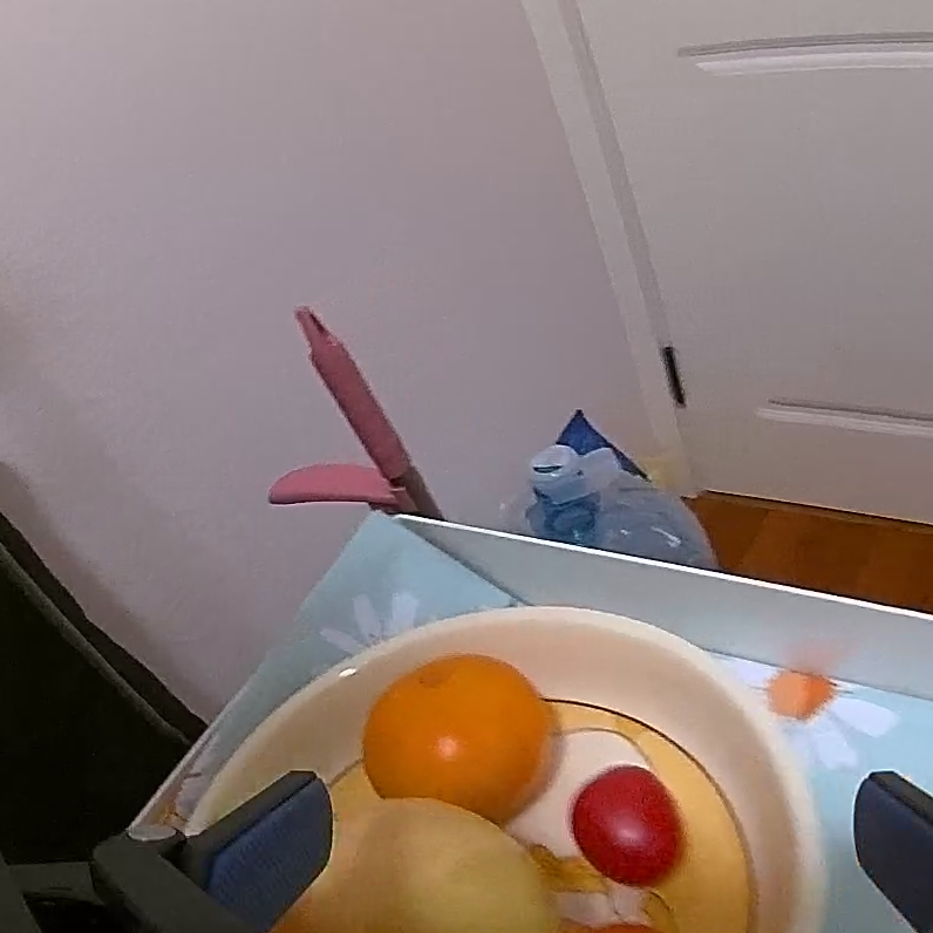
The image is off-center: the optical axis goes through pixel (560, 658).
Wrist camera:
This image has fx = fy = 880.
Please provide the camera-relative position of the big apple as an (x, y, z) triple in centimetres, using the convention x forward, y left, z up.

(17.2, 3.2, -7.5)

